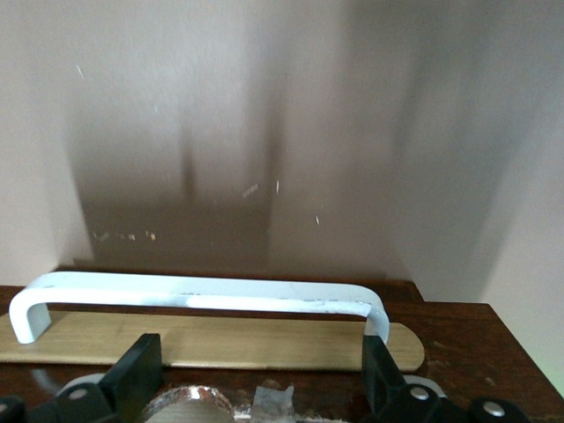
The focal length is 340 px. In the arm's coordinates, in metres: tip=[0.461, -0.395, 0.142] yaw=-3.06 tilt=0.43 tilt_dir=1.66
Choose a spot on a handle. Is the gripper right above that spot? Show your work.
Handle: pixel (194, 293)
Spot straight below the gripper: (271, 202)
Gap right in the image ≈ -0.034 m
Gap up in the image ≈ 0.018 m, ignoring height (the point only appears below the landing spot because of the viewpoint)
Image right, in the arm's axes = (cos(yaw), sin(yaw)) = (cos(-3.06), sin(-3.06)) = (-0.997, -0.082)
Image up, in the arm's axes = (-sin(yaw), cos(yaw)) = (0.082, -0.997)
Move = gap right × image right + gap up × image up = -0.034 × (-0.997, -0.082) + 0.018 × (0.082, -0.997) = (0.035, -0.015) m
Goal = tip + move = (0.461, -0.395) + (0.035, -0.015) = (0.496, -0.410) m
Length of the move = √(0.035² + (-0.015)²) = 0.038 m
Lined up (within 0.02 m)? 0.038 ≥ 0.02, so no
